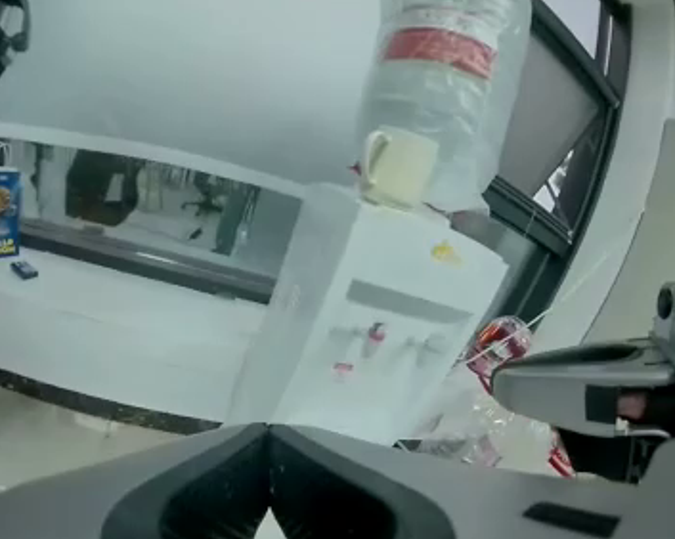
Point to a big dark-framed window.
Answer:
(232, 43)

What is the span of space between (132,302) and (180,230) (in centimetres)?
31.3

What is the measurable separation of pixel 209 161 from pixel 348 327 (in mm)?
711

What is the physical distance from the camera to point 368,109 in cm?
45.4

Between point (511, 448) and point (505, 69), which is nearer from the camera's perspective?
point (505, 69)

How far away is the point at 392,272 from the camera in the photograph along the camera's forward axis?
1.291 feet

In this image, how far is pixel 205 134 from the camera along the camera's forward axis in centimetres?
79.6

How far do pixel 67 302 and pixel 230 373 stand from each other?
18.95 inches

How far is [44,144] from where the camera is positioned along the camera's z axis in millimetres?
616

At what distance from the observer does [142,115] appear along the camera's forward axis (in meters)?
0.71

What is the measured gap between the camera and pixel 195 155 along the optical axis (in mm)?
807

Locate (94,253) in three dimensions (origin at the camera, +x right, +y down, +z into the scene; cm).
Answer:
(-77.9, -6.5, 73.3)

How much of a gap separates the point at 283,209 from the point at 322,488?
0.95 meters

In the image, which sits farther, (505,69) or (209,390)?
(209,390)

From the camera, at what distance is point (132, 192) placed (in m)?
0.79

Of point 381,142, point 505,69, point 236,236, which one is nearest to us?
point 381,142

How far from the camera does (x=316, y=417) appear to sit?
50.0 cm

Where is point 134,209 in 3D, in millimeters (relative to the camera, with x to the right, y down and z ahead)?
(-664, -215, 806)
